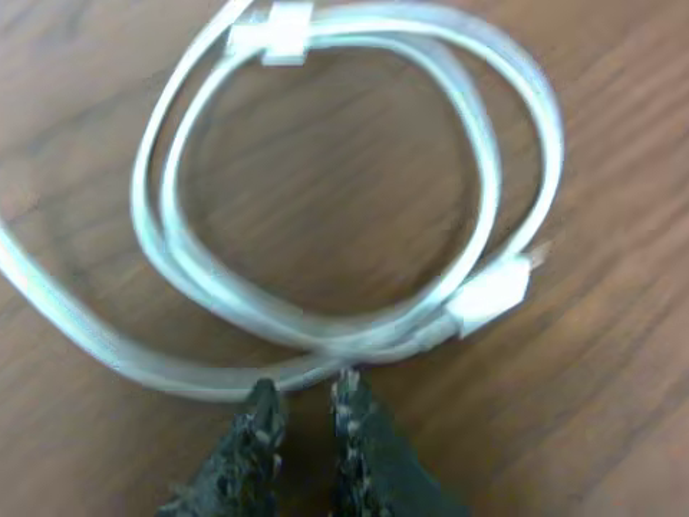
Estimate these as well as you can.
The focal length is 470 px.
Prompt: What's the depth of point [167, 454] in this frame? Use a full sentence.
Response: The distance between the lens and point [167, 454] is 10.2 cm.

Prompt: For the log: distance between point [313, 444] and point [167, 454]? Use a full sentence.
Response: A straight line from point [313, 444] to point [167, 454] would be 3.4 cm long.

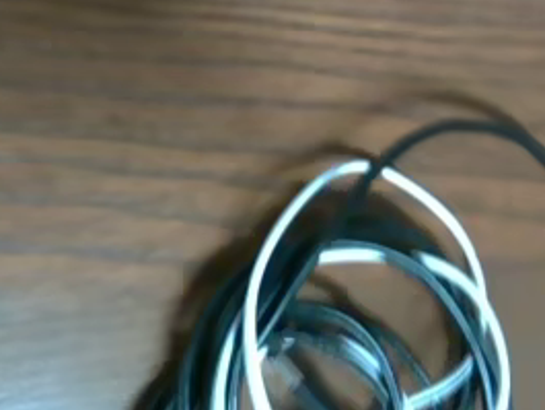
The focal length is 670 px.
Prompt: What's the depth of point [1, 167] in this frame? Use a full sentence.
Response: The distance between the lens and point [1, 167] is 19.1 cm.

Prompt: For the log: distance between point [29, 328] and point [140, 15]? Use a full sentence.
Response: A straight line from point [29, 328] to point [140, 15] would be 10.2 cm long.

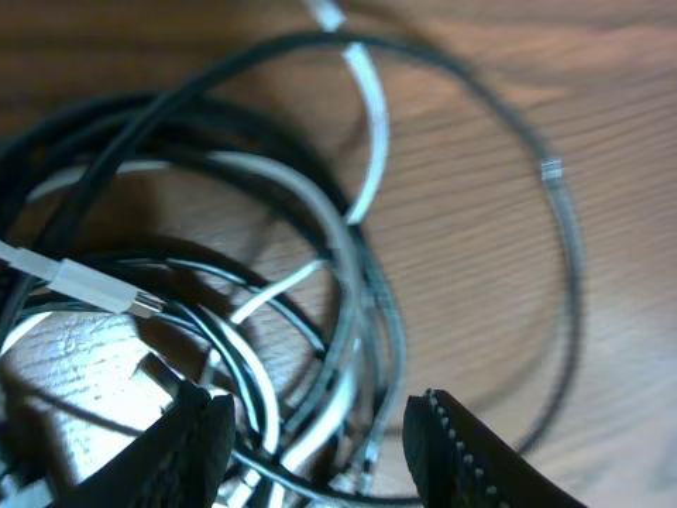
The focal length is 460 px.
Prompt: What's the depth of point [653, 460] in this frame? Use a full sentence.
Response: The distance between the lens and point [653, 460] is 25.4 cm.

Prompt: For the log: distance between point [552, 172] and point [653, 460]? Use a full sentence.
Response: A straight line from point [552, 172] to point [653, 460] would be 18.5 cm long.

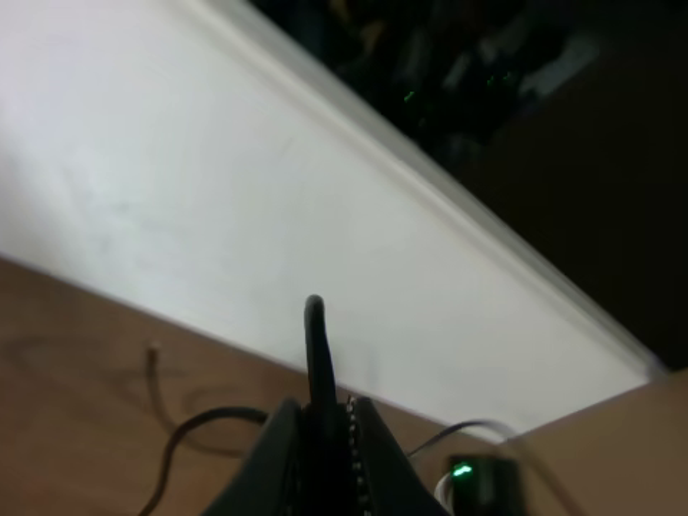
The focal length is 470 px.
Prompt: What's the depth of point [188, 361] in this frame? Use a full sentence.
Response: The distance between the lens and point [188, 361] is 61.0 cm.

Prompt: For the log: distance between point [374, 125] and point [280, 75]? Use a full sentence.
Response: A straight line from point [374, 125] to point [280, 75] would be 11.3 cm long.

